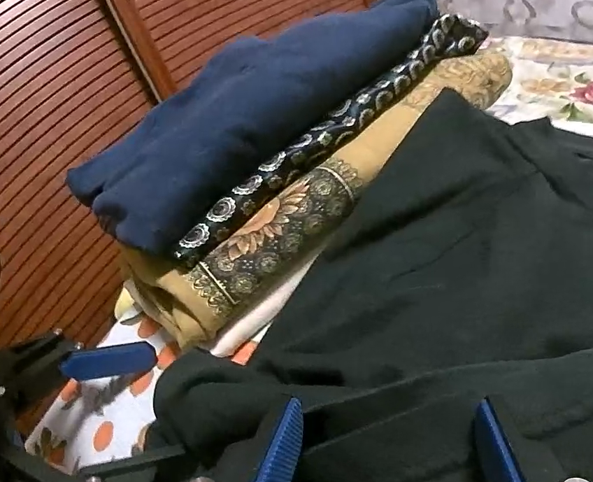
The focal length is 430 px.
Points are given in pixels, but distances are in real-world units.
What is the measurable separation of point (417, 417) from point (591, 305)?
9.1 centimetres

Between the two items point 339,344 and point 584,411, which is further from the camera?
point 339,344

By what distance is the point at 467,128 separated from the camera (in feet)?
0.858

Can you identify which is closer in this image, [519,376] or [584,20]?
[519,376]

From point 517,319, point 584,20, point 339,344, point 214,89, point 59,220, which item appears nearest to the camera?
point 517,319

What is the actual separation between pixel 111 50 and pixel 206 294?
70.7cm

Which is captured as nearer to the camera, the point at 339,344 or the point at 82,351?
the point at 339,344

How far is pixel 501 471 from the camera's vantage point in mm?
80

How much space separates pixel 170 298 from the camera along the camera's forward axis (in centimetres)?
25.0

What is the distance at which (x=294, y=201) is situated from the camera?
0.268m

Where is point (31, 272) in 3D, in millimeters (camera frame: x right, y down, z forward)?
(-484, 37, 693)

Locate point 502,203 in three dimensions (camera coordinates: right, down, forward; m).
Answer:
(0.108, -0.022, 0.217)

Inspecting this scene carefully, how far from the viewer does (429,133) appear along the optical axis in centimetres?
27.3

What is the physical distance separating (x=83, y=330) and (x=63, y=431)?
1.869 ft

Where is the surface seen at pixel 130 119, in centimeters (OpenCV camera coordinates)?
(-32.8, -23.9, 79.4)

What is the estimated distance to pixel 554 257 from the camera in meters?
0.176

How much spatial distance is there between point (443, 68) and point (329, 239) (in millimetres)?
180

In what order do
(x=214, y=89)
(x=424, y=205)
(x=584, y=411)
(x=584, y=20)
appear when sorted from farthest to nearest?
(x=584, y=20) → (x=214, y=89) → (x=424, y=205) → (x=584, y=411)

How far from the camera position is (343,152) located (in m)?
0.284

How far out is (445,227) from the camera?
227 mm

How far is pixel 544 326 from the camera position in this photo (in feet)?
0.504

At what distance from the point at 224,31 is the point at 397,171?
787 mm

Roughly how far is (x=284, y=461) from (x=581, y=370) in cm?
10.2
